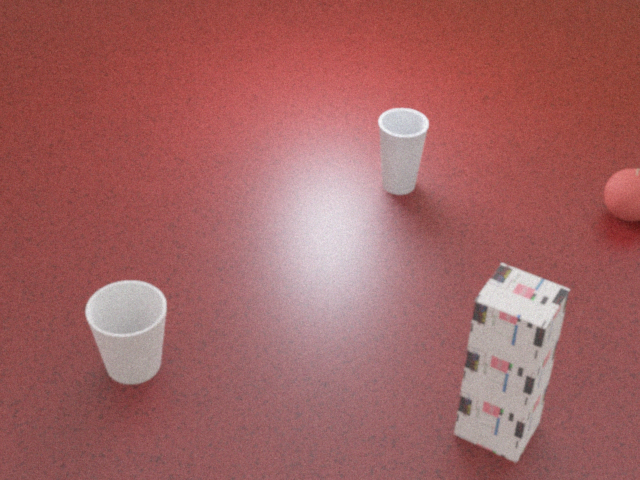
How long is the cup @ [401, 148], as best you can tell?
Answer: 0.12 metres
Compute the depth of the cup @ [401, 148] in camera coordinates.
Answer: 1.53 metres
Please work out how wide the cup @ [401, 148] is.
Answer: 0.06 metres
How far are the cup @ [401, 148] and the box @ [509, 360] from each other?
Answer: 0.47 metres
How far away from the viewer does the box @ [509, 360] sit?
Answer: 1.14 metres
